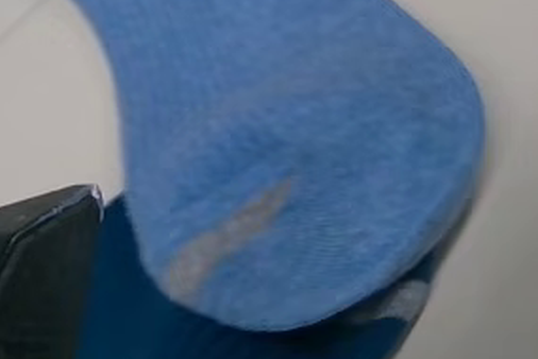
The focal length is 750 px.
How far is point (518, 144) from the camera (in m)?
0.16
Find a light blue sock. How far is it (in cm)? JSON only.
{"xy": [304, 127], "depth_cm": 16.7}
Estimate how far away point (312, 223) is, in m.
0.15
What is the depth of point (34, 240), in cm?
7.7
